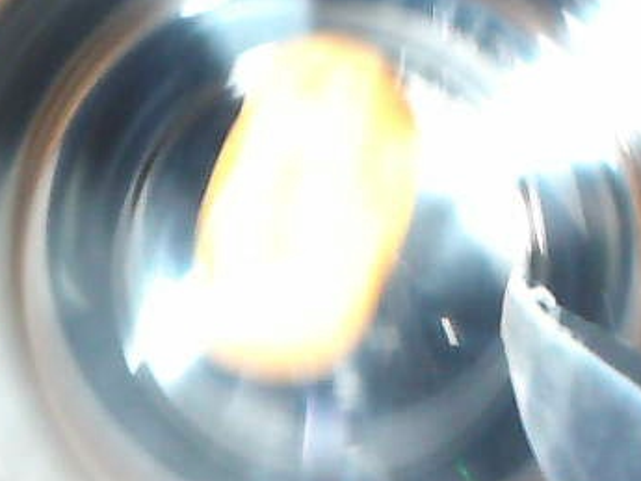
The remaining forward travel before the fingers are even with the potato at pixel (303, 210) is 0.097 m.
Relative to the end effector, the potato at pixel (303, 210) falls on the right.
